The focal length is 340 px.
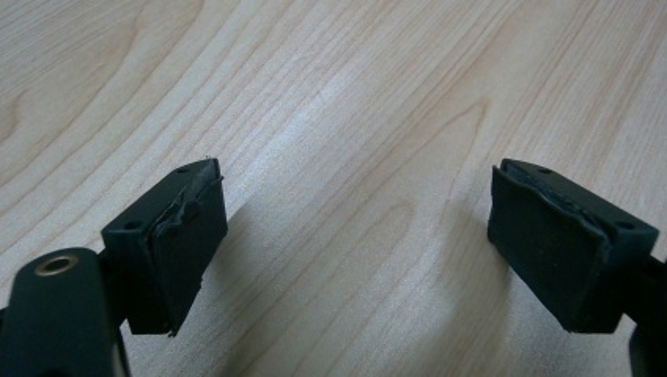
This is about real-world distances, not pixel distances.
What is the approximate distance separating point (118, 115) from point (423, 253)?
11.2 centimetres

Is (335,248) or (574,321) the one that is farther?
(335,248)

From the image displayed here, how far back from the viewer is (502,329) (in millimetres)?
90

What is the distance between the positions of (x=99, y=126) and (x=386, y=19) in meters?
0.11

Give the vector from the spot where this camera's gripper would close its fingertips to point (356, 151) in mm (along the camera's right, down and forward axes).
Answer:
(-2, -14, 1)

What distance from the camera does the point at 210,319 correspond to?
0.298ft

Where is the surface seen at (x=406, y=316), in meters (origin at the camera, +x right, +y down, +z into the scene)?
(0.019, 0.034, 0.091)

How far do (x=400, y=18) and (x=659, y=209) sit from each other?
111 millimetres

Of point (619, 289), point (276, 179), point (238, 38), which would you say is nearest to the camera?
point (619, 289)

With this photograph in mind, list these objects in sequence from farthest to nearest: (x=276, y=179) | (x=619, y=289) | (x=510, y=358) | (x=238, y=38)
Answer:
(x=238, y=38)
(x=276, y=179)
(x=510, y=358)
(x=619, y=289)

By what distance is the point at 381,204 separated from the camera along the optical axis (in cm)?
10.4

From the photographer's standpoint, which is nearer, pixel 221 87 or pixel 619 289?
pixel 619 289

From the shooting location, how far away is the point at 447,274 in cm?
9.6

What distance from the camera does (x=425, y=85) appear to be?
0.12 metres

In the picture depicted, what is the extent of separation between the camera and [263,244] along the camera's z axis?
99 millimetres

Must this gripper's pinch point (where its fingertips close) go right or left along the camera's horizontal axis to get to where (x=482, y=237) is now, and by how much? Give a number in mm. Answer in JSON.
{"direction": "right", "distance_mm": 34}

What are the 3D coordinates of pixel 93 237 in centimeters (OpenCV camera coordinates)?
(-7.0, 1.4, 9.9)

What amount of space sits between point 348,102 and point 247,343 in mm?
82

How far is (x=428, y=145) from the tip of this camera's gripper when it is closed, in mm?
27

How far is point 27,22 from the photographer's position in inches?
5.35

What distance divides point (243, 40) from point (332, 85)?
0.04m

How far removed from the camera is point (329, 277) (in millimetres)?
95

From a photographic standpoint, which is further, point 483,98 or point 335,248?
point 483,98

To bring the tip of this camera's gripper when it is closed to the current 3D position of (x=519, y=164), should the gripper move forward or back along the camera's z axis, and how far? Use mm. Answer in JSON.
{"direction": "back", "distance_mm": 28}

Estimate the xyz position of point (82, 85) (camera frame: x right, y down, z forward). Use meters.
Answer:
(-0.091, -0.038, 0.123)

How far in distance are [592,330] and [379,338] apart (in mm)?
46

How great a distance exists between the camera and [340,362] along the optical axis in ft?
0.28
